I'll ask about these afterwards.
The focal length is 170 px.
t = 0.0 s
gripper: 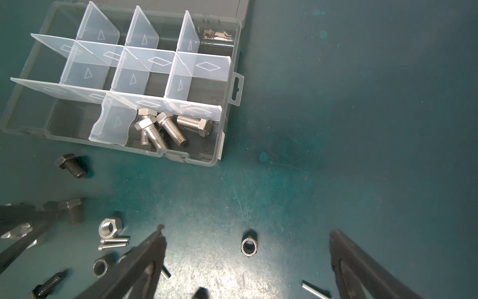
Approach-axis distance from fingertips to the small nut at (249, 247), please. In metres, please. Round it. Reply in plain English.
The small nut at (249, 247): 0.08 meters.

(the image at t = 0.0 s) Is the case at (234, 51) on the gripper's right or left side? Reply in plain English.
From what I can see, left.

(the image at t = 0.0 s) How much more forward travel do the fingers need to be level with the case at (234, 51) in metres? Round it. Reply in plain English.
0.20 meters more.

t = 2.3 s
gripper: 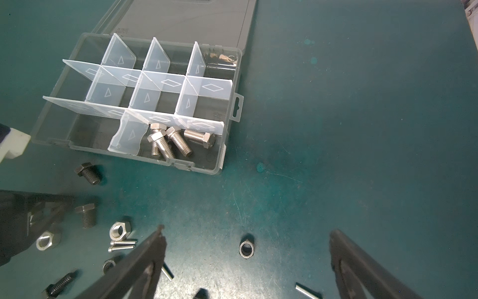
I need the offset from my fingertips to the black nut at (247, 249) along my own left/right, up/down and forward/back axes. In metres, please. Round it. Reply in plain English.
You'd move 0.00 meters right, 0.15 meters down and 0.09 meters forward.

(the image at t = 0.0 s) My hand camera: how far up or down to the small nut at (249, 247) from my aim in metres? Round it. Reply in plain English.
About 0.13 meters down.

